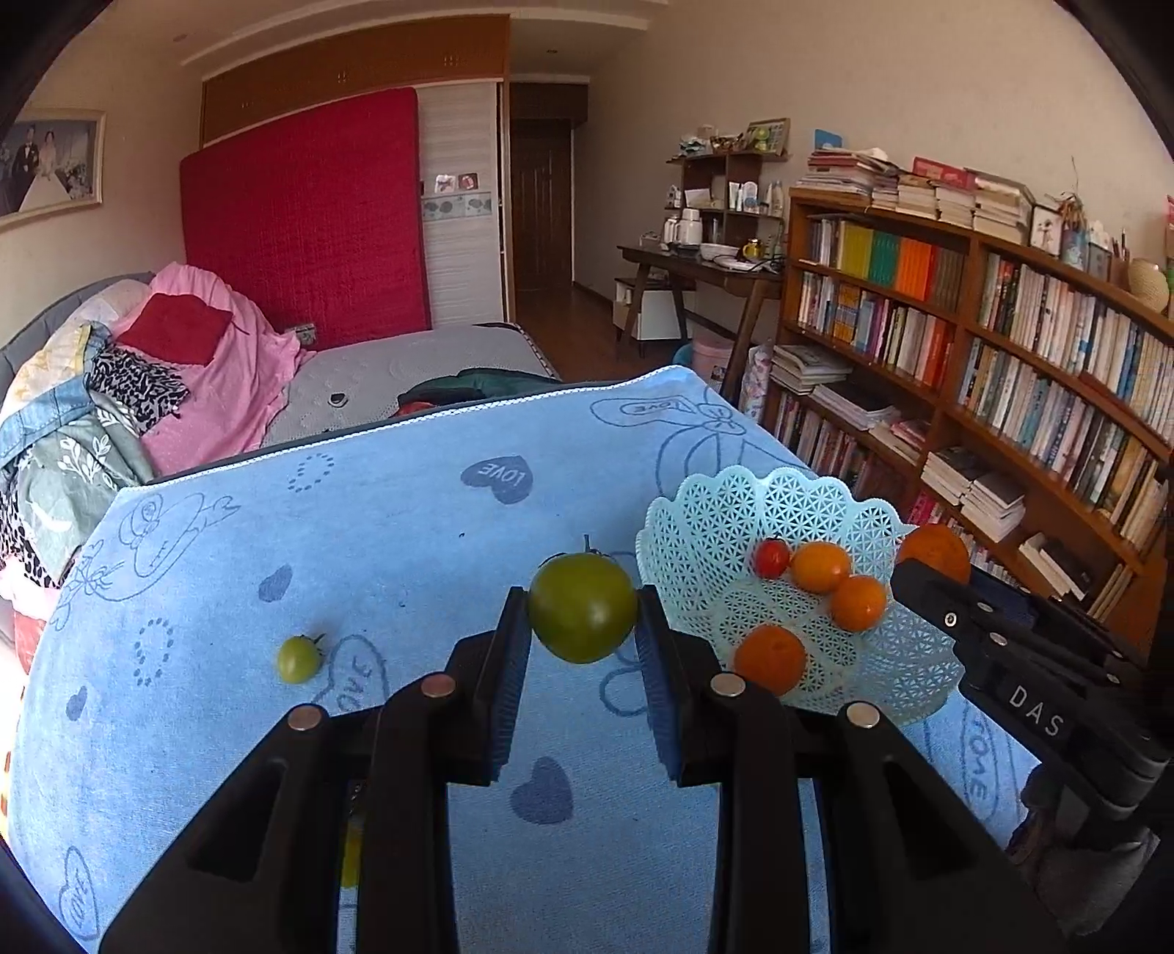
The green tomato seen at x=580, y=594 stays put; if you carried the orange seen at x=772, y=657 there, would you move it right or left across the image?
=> left
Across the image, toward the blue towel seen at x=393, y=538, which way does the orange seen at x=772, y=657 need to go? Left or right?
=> left
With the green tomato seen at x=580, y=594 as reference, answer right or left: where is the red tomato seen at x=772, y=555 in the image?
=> right
